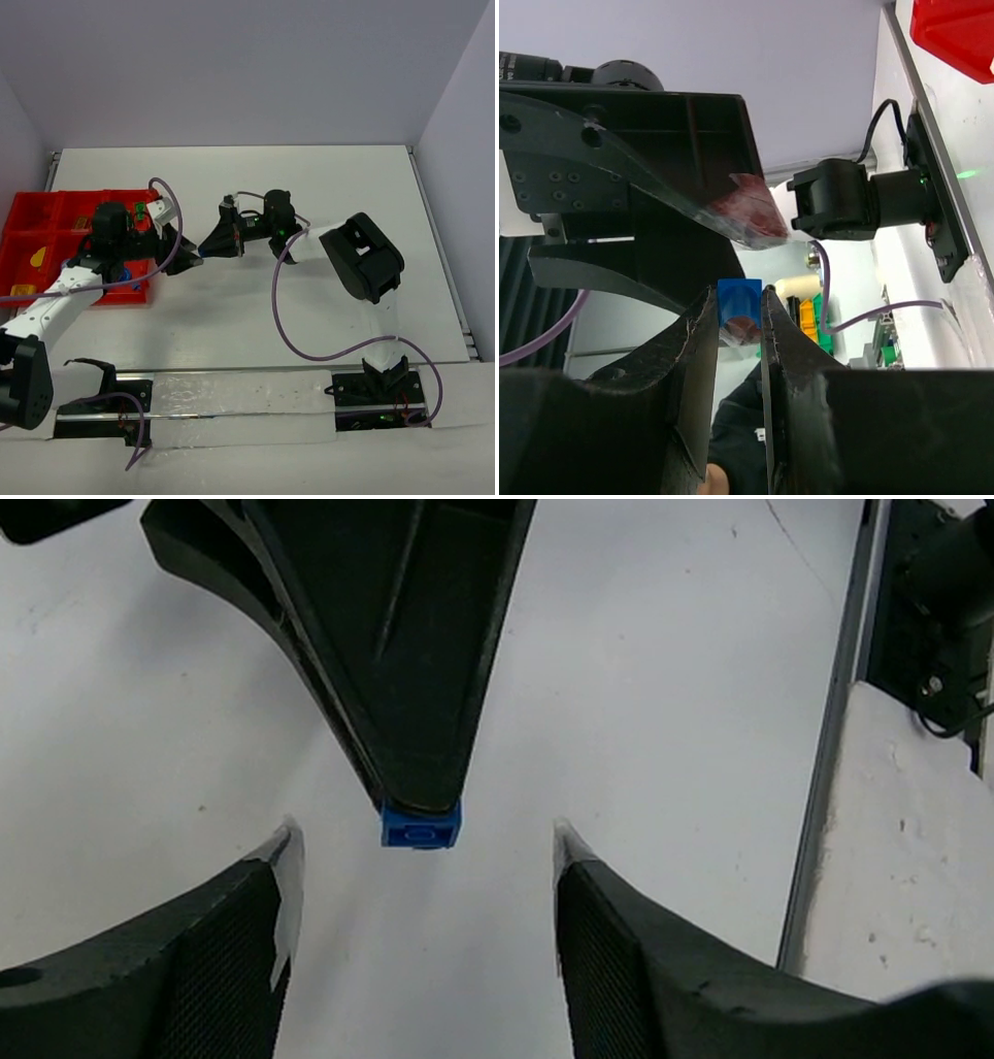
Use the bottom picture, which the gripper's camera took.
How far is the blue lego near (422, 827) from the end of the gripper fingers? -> Distance is 0.005 m.
